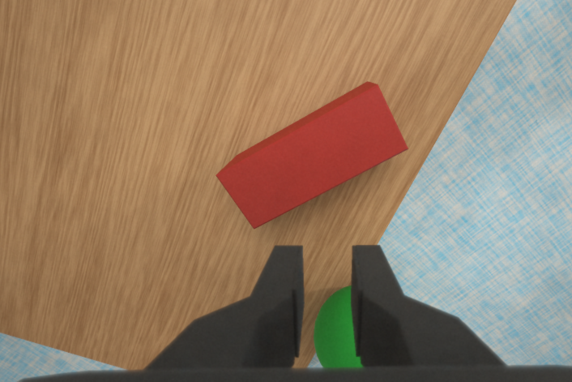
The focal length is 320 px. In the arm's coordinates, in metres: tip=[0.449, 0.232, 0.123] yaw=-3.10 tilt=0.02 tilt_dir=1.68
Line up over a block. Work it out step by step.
Block: at (313, 155)
Going straight down, the gripper lands at: (327, 186)
Error right in the image ≈ -0.007 m
Error up in the image ≈ 0.016 m
Image right, in the arm's axes = (cos(yaw), sin(yaw)) = (cos(-3.10), sin(-3.10)) = (-0.999, -0.042)
Image up, in the arm's axes = (-sin(yaw), cos(yaw)) = (0.042, -0.999)
Move = error right × image right + error up × image up = -0.007 × (-0.999, -0.042) + 0.016 × (0.042, -0.999) = (0.008, -0.016) m
Target = tip + move = (0.449, 0.232) + (0.008, -0.016) = (0.457, 0.216) m
Length of the move = √(0.008² + (-0.016)²) = 0.018 m
Lined up already (within 0.02 m)? 0.018 < 0.02, so yes
